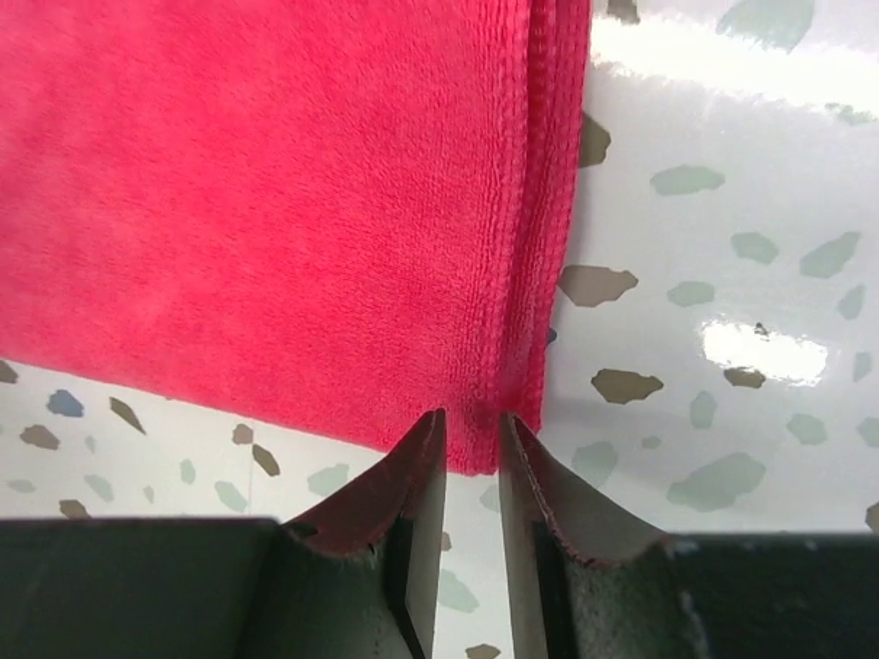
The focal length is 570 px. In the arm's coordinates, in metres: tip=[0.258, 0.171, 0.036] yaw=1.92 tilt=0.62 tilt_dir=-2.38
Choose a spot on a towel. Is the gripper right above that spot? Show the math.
Towel: at (285, 211)
Where the gripper would land: (484, 405)
Gap right in the picture ≈ -0.060 m
Gap up in the picture ≈ 0.053 m
Picture right, in the arm's axes = (cos(yaw), sin(yaw)) = (cos(1.92), sin(1.92)) = (-0.342, 0.940)
Picture up, in the arm's axes = (-sin(yaw), cos(yaw)) = (-0.940, -0.342)
Move = gap right × picture right + gap up × picture up = -0.060 × (-0.342, 0.940) + 0.053 × (-0.940, -0.342) = (-0.029, -0.075) m
Target = tip + move = (0.258, 0.171) + (-0.029, -0.075) = (0.229, 0.096) m
Length of the move = √((-0.029)² + (-0.075)²) = 0.080 m
Lined up (within 0.02 m)? 0.080 ≥ 0.02, so no
